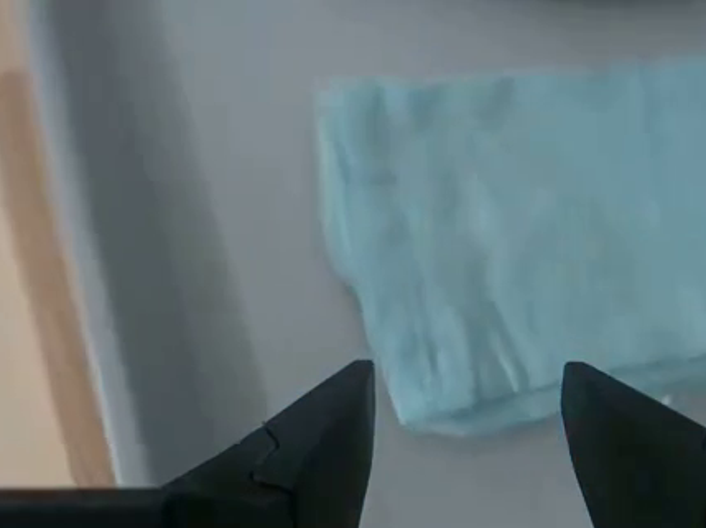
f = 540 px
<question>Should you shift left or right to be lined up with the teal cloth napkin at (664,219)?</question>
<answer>My answer: right.</answer>
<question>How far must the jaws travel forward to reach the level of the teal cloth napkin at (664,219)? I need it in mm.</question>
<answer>That'd be 96 millimeters.</answer>
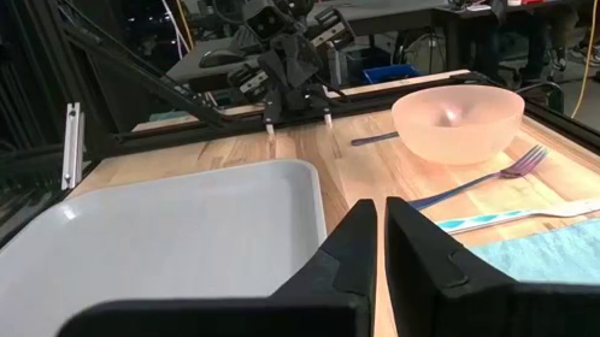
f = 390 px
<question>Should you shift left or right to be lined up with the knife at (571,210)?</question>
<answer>My answer: right.</answer>
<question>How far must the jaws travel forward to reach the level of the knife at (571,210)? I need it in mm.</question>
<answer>That'd be 245 millimeters.</answer>
